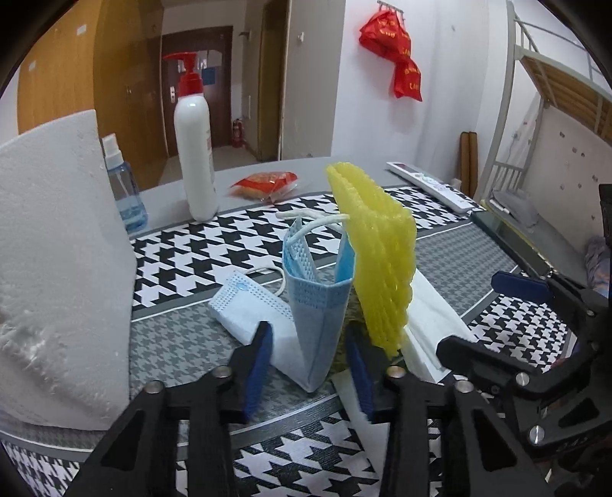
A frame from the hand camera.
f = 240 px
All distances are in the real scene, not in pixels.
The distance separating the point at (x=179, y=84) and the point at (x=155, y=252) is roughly 18.4 centimeters.
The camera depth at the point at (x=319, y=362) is 10.2 centimeters.
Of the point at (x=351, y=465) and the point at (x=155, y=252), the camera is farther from the point at (x=155, y=252).
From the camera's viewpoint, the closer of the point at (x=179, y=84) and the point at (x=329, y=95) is the point at (x=179, y=84).
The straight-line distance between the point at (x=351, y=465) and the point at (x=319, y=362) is 6.9 centimeters.
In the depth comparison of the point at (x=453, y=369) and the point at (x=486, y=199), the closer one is the point at (x=453, y=369).
